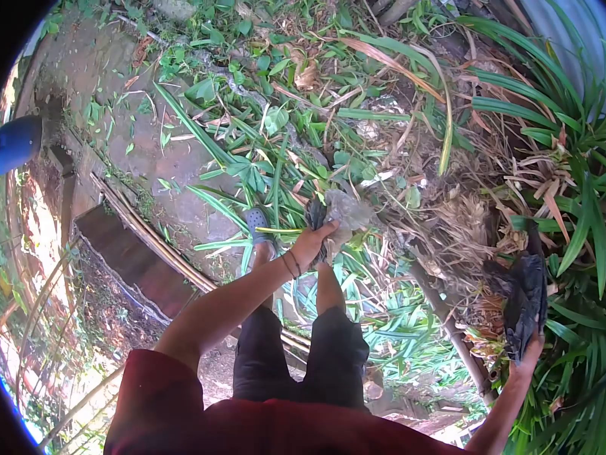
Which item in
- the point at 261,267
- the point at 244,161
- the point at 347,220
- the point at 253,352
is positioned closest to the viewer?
the point at 261,267

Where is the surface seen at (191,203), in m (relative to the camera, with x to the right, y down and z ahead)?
(-0.590, -0.129, 1.121)

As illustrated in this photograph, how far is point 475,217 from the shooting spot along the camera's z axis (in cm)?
58.6

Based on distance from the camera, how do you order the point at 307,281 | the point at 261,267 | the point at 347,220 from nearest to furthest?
the point at 261,267 < the point at 347,220 < the point at 307,281

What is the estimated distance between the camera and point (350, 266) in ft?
3.770

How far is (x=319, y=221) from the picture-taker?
48.5 centimetres

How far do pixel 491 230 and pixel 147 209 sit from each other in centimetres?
167.8

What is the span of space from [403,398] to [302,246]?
2.421m

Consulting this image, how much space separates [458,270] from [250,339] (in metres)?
0.783

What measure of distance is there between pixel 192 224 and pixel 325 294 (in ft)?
2.702

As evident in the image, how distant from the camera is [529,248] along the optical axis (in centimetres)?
35.5

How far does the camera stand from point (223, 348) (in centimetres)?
144.7

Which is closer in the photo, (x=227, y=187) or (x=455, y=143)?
(x=455, y=143)

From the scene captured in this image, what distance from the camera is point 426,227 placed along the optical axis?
848 millimetres

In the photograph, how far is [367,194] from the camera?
34.96 inches

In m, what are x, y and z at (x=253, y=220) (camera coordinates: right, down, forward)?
(-0.231, -0.031, 1.067)

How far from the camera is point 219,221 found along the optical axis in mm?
1165

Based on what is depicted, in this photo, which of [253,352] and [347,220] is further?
[253,352]

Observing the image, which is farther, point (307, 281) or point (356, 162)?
point (307, 281)

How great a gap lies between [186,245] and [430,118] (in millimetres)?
1355

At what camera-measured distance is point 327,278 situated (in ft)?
2.871

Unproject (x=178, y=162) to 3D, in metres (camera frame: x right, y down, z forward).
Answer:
(-0.659, -0.339, 1.066)

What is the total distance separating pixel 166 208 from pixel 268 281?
108.2 cm
